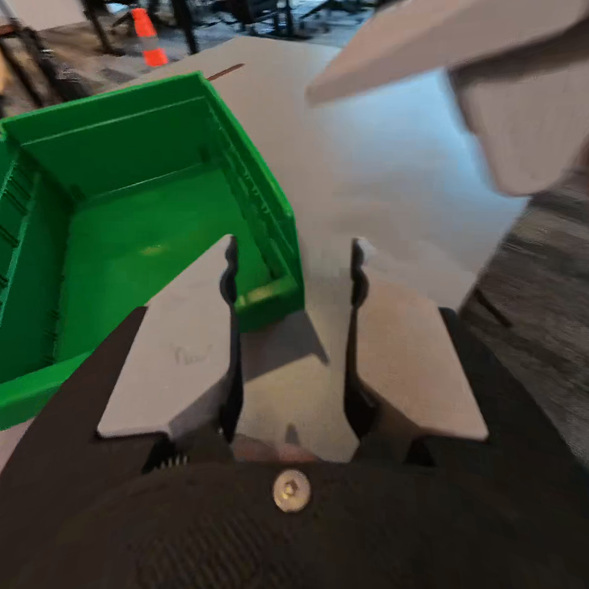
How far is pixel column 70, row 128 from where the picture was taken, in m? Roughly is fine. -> 0.33 metres
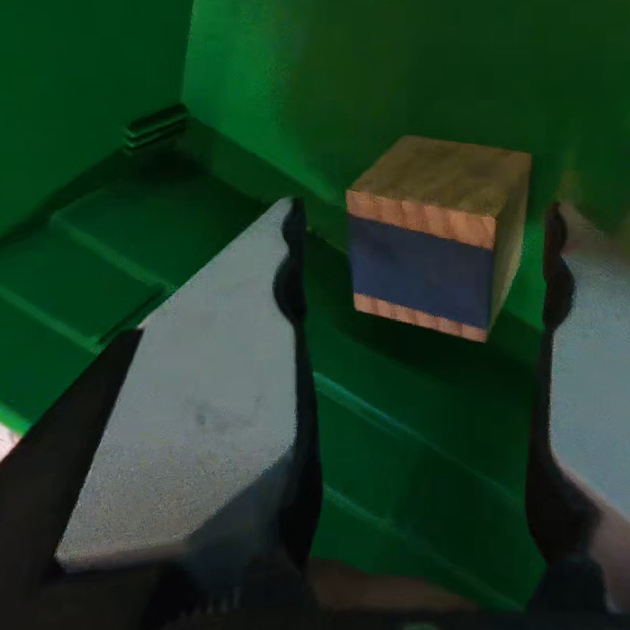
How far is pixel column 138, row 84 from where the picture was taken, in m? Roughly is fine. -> 0.18 metres
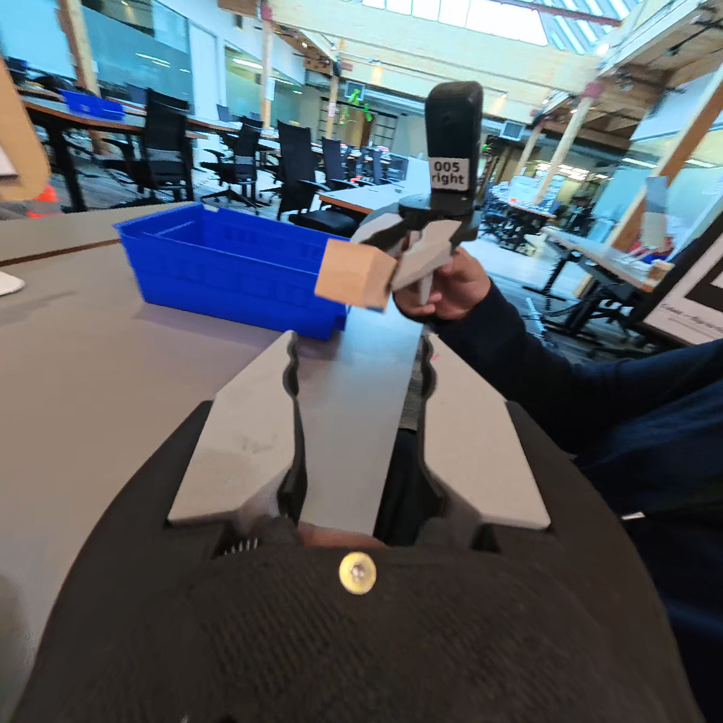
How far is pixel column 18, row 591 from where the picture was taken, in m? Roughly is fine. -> 0.17 metres
